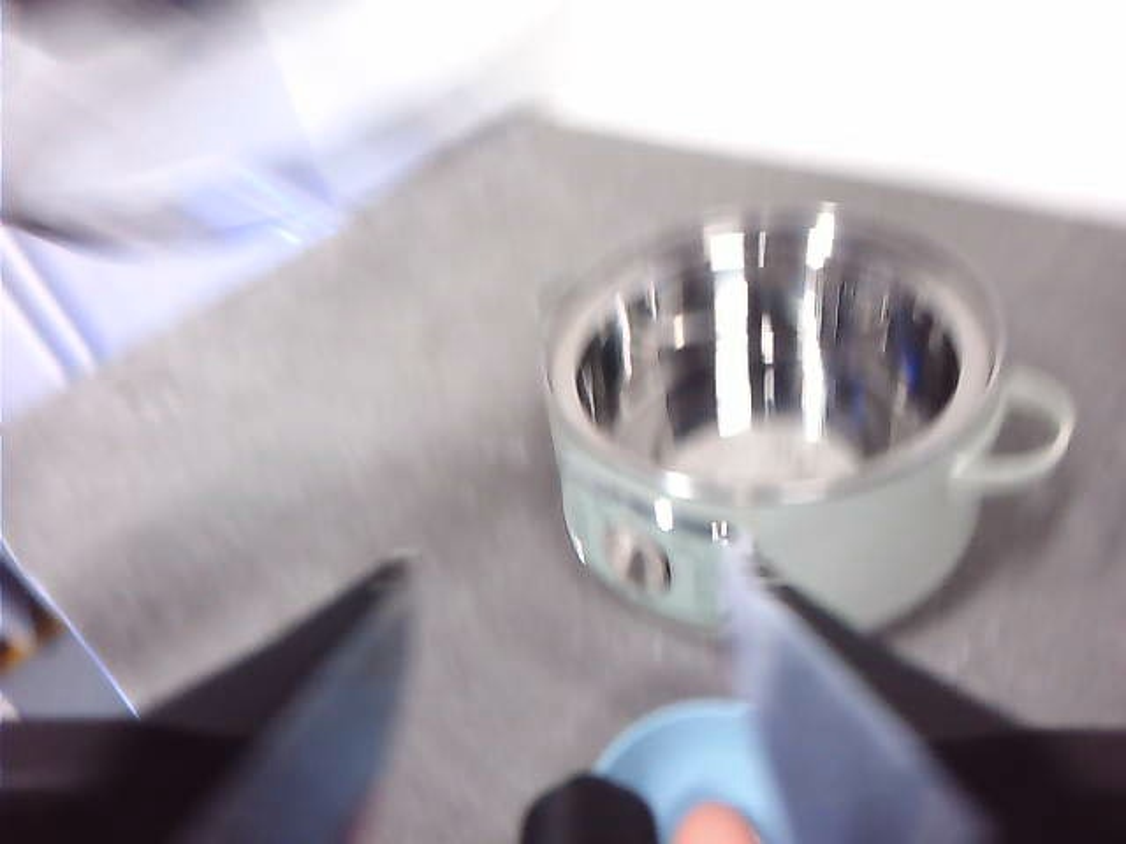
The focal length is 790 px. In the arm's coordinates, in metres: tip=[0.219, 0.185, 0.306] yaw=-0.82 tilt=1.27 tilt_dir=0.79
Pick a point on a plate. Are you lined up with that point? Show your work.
Plate: pixel (660, 762)
Going straight down, the gripper lands: below the image
Gap right in the image ≈ 0.011 m
Gap up in the image ≈ 0.102 m
Image right, in the arm's axes = (cos(yaw), sin(yaw)) = (cos(-0.82), sin(-0.82)) = (0.682, -0.731)
Image up, in the arm's axes = (-sin(yaw), cos(yaw)) = (0.731, 0.682)
Move = gap right × image right + gap up × image up = 0.011 × (0.682, -0.731) + 0.102 × (0.731, 0.682) = (0.082, 0.062) m
New position = tip + move = (0.219, 0.185) + (0.082, 0.062) = (0.301, 0.247) m
Length of the move = √(0.082² + 0.062²) = 0.103 m
Lined up (within 0.02 m)? 0.103 ≥ 0.02, so no
